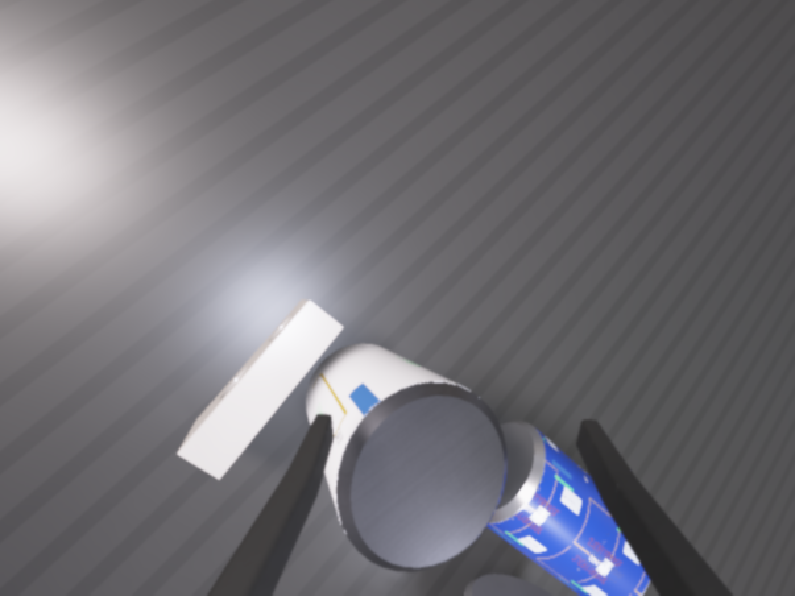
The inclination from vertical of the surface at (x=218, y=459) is 90°.
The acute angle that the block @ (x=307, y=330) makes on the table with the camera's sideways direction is 50°.
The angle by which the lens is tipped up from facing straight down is 18°.
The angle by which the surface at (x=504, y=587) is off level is 90°.
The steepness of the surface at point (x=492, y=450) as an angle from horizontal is 0°.
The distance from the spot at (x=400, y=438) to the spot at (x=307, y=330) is 3 inches.
